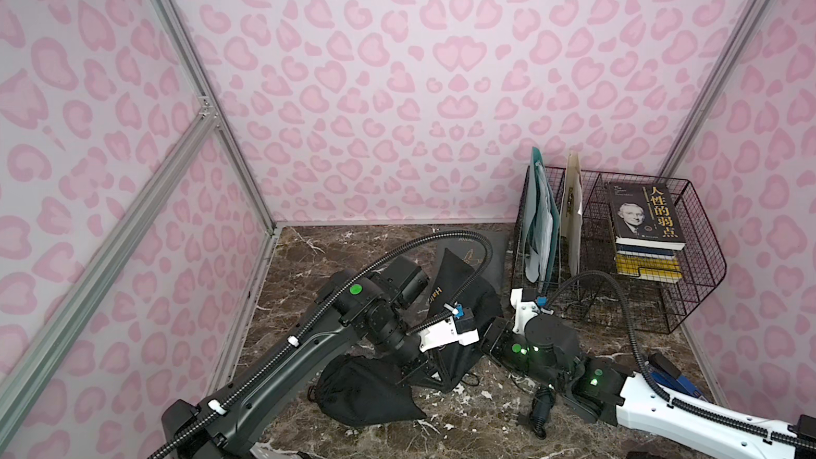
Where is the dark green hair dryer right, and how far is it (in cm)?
(543, 397), 84.8 cm
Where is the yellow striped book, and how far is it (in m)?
(657, 263), 0.975 m
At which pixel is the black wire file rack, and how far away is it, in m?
(615, 235), 0.893 m
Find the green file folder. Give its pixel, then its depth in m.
(543, 250), 0.920 m
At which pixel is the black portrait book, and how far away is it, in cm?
(644, 213), 94.1 cm
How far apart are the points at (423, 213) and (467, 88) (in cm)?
42.3
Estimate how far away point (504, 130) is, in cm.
103.9
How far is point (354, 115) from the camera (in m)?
1.00
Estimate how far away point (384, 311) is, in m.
0.51
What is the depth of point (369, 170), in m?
1.13
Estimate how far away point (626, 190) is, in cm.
99.9
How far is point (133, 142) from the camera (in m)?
0.74
